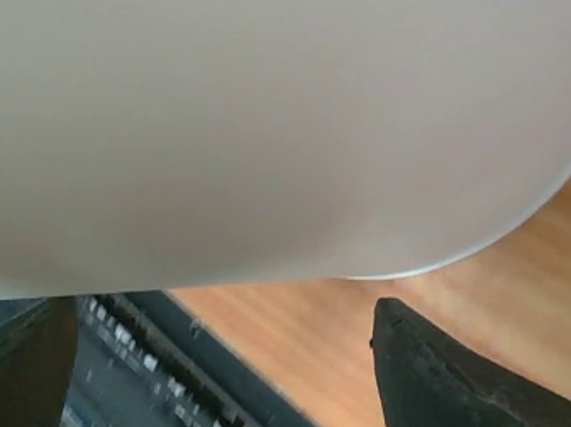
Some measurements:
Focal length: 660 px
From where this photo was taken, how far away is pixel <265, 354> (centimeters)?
27.7 centimeters
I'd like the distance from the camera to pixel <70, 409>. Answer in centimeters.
35.1 centimeters
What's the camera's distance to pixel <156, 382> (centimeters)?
31.6 centimeters
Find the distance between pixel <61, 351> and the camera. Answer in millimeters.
135 millimeters
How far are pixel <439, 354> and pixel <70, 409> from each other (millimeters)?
294 millimeters
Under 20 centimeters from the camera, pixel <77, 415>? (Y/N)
N
